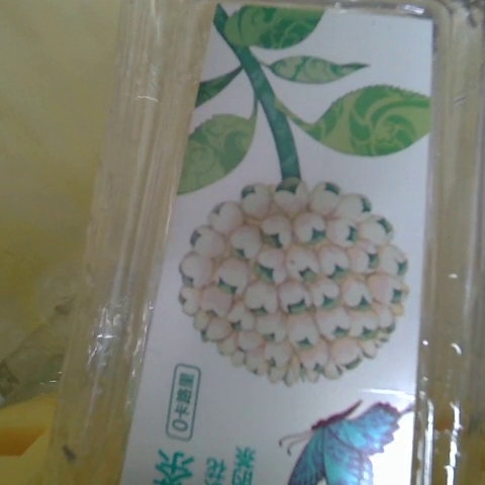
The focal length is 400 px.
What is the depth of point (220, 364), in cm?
6.1
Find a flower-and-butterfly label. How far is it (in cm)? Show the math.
Position in the image: (281, 363)
Edge pixels: (169, 243), (422, 258)
Span in the image = √((422 − 169)² + (258 − 243)²) = 253 px
True span ≈ 4.1 cm
Depth = focal length × true span / span in the image = 400 × 4.1 / 253 = 6.5 cm
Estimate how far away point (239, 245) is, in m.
0.065
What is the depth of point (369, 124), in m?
0.067
